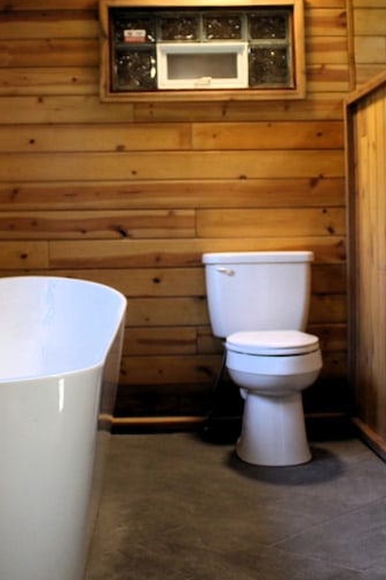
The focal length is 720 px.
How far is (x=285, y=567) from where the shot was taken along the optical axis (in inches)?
78.9

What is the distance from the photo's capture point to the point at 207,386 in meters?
3.35

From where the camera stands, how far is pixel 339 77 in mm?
3319

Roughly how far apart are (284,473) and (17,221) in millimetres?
1577

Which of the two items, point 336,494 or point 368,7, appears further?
point 368,7

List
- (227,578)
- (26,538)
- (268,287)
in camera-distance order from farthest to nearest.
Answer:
1. (268,287)
2. (227,578)
3. (26,538)

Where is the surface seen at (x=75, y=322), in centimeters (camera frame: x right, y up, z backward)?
(-48, -13, -291)

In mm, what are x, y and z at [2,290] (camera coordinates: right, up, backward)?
(-789, -1, -2944)

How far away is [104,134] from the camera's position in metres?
3.24

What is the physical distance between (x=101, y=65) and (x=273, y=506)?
198cm

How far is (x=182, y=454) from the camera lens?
3.01 m

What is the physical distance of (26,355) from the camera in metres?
2.89

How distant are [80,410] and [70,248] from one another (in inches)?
65.5

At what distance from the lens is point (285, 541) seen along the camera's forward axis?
7.14 feet

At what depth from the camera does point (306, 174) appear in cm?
333

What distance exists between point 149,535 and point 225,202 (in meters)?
1.59

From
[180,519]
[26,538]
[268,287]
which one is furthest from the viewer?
[268,287]

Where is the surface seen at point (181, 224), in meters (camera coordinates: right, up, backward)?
(-0.05, 0.31, -3.29)

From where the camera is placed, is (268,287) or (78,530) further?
(268,287)

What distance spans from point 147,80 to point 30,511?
7.10 ft

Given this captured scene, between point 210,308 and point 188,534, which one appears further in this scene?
point 210,308

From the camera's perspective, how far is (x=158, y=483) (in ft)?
8.77

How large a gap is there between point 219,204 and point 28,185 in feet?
2.90
